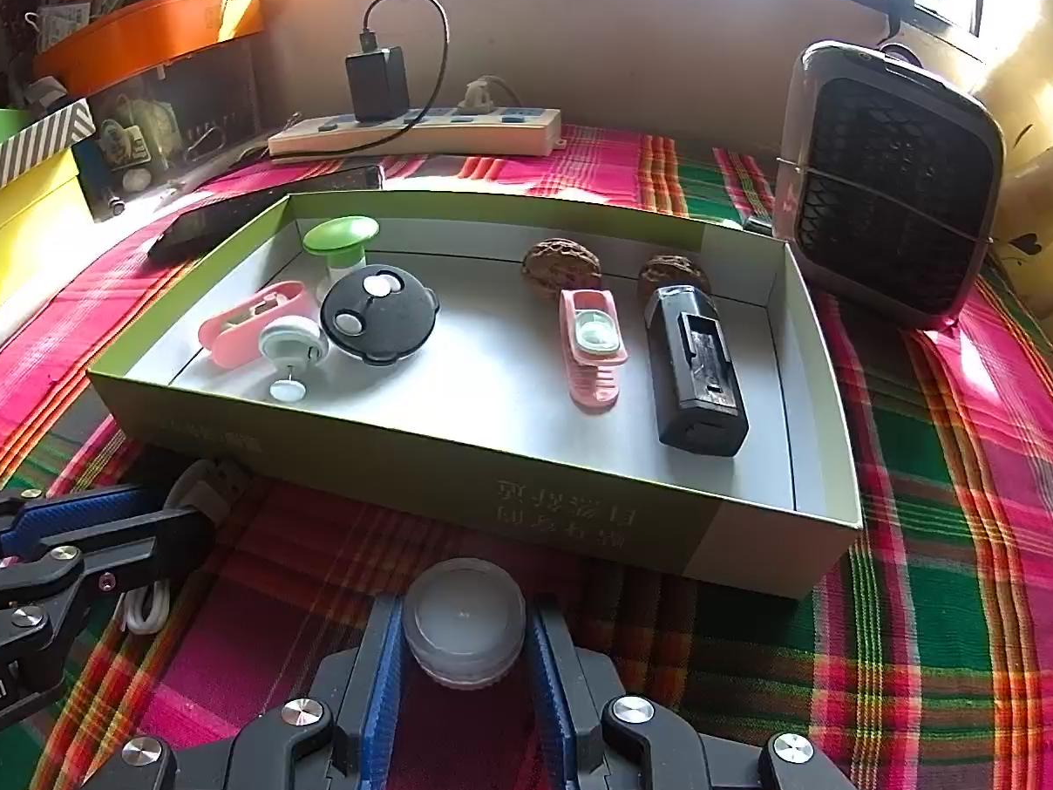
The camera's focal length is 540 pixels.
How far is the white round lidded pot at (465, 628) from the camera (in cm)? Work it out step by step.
Physical span ≈ 3.0 cm
Edge pixels: (464, 557), (464, 690)
Apparent span = 690 - 557 = 133 px
Depth = focal length * physical span / apparent span = 540 * 3.0 / 133 = 12.2 cm
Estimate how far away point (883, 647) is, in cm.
11.0
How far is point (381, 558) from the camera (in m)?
0.14
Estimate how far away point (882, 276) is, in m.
0.19
